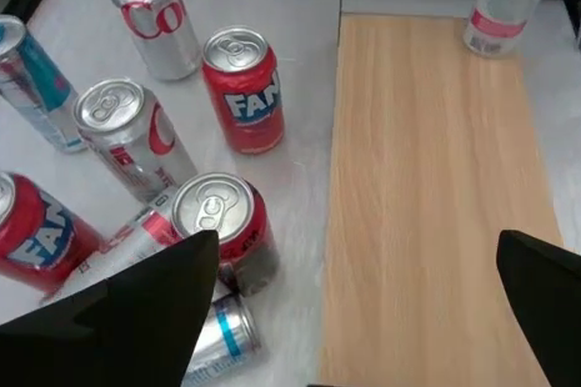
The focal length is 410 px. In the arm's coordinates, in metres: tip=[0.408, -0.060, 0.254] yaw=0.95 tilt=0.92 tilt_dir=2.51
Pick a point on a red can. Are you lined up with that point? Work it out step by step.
Red can: pixel (1, 224)
Where the gripper would land if lowered vertically: (326, 363)
Offset right in the picture ≈ -0.214 m
Offset up in the picture ≈ 0.071 m
Picture right, in the arm's axes = (cos(yaw), sin(yaw)) = (cos(0.95), sin(0.95)) = (0.582, 0.813)
Picture up, in the arm's axes = (-sin(yaw), cos(yaw)) = (-0.813, 0.582)
Move = offset right × picture right + offset up × picture up = -0.214 × (0.582, 0.813) + 0.071 × (-0.813, 0.582) = (-0.182, -0.133) m
New position = tip + move = (0.408, -0.060) + (-0.182, -0.133) = (0.226, -0.193) m
Distance to move = √((-0.182)² + (-0.133)²) = 0.225 m
Lined up (within 0.02 m)? 0.225 ≥ 0.02, so no
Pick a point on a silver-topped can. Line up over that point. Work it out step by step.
Silver-topped can: pixel (126, 129)
Where the gripper would land if lowered vertically: (326, 363)
Offset right in the picture ≈ -0.150 m
Offset up in the picture ≈ 0.148 m
Picture right, in the arm's axes = (cos(yaw), sin(yaw)) = (cos(0.95), sin(0.95)) = (0.582, 0.813)
Picture up, in the arm's axes = (-sin(yaw), cos(yaw)) = (-0.813, 0.582)
Move = offset right × picture right + offset up × picture up = -0.150 × (0.582, 0.813) + 0.148 × (-0.813, 0.582) = (-0.208, -0.036) m
New position = tip + move = (0.408, -0.060) + (-0.208, -0.036) = (0.200, -0.096) m
Distance to move = √((-0.208)² + (-0.036)²) = 0.211 m
Lined up to begin with (within 0.02 m)? 0.211 ≥ 0.02, so no
